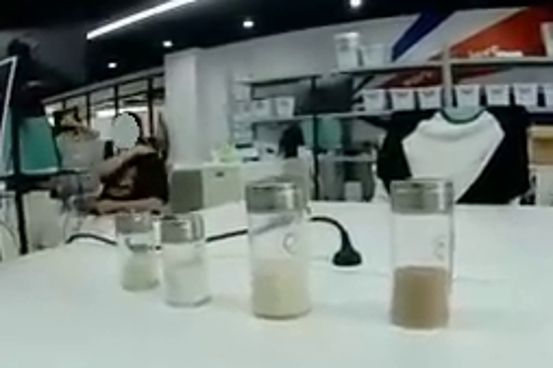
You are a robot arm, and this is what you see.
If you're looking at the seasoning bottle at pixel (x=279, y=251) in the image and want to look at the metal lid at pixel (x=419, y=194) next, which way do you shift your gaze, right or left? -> Right
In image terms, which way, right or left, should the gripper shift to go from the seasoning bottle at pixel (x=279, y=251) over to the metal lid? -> Right
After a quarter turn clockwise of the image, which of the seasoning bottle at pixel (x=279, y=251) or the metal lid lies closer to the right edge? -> The metal lid
